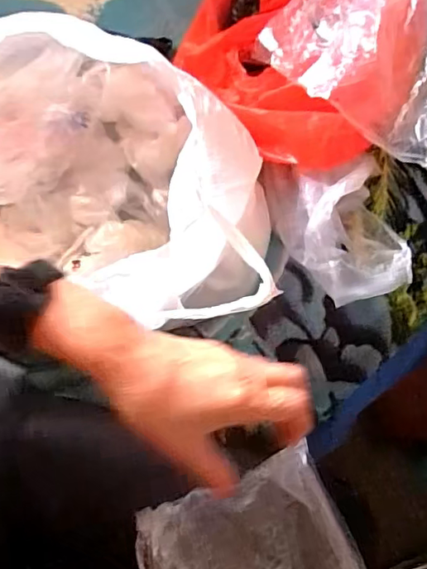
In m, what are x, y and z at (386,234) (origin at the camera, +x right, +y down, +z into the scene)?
(0.185, -0.053, 0.573)

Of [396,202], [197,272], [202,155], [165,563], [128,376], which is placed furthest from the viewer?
[396,202]

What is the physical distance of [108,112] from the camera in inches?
22.80

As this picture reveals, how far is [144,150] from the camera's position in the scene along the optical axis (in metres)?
0.581

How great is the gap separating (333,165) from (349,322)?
165 millimetres

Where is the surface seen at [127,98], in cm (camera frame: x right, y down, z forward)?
(-8.7, -18.8, 56.4)

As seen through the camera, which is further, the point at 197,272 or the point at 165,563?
the point at 197,272

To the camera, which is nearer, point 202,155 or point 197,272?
point 202,155

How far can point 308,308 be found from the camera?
0.563m

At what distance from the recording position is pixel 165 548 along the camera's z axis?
0.392 meters

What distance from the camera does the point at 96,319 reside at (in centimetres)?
34.9

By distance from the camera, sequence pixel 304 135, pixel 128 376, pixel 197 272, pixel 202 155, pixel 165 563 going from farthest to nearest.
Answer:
pixel 304 135
pixel 197 272
pixel 202 155
pixel 165 563
pixel 128 376

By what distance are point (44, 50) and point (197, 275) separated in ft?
0.863

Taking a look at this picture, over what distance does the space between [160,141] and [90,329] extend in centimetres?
29.0

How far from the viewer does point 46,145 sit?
555 millimetres

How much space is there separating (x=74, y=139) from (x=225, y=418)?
351mm

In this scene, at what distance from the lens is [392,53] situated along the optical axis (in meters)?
0.513

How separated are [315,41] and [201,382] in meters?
0.366

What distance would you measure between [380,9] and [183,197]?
10.64 inches

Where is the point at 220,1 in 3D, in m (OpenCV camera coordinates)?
(0.010, -0.335, 0.658)

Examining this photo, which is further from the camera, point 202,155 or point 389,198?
point 389,198

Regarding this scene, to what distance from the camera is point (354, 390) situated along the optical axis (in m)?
0.584

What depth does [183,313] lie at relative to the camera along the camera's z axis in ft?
1.528
